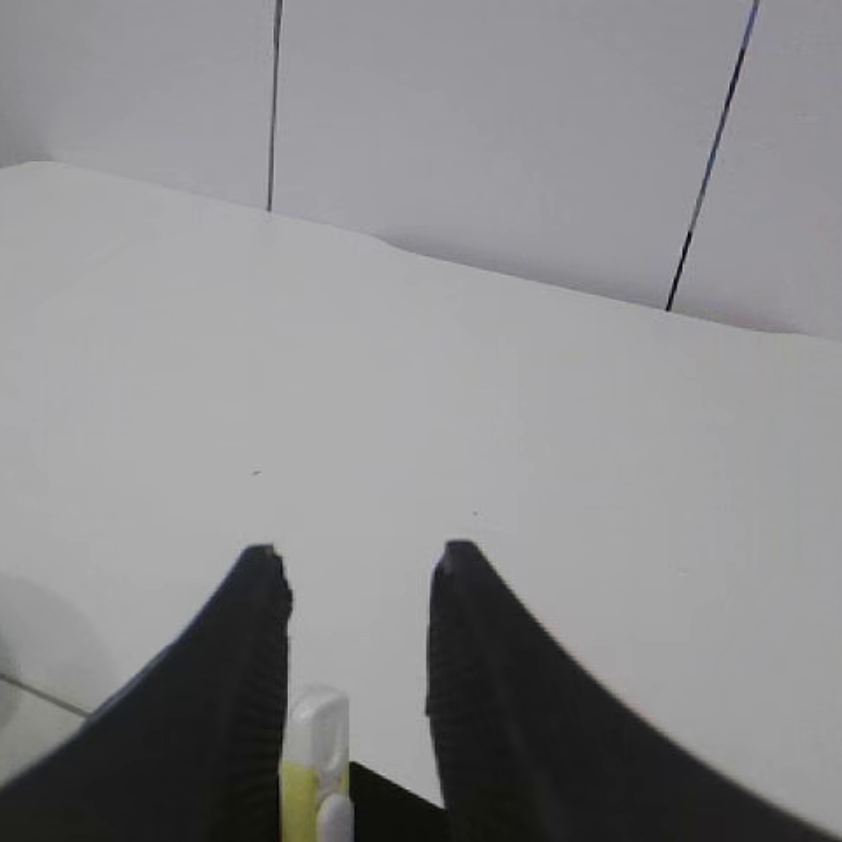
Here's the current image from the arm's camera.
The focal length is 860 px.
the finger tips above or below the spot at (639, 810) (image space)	above
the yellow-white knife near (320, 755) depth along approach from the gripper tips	1 inch
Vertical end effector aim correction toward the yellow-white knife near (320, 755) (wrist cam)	down
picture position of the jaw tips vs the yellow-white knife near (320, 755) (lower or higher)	higher
